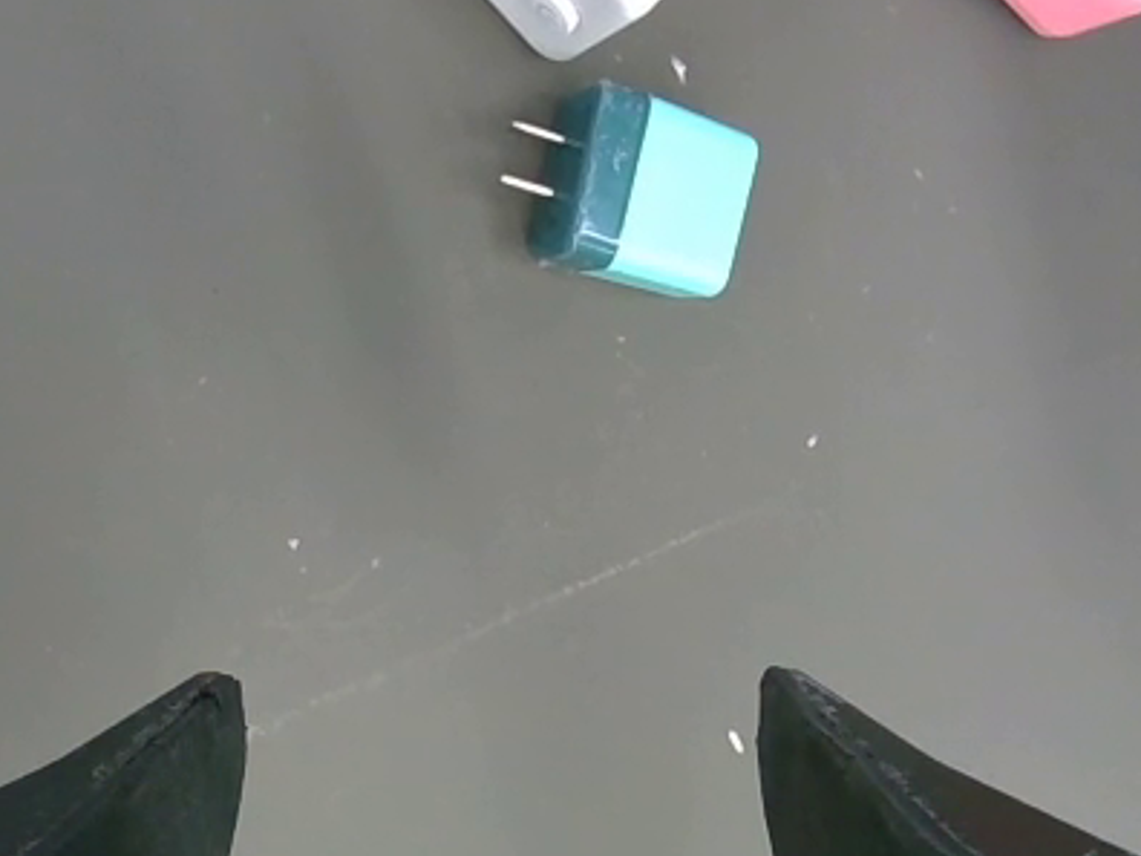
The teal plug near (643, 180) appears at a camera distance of 26 cm.
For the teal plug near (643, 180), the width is 5 cm.
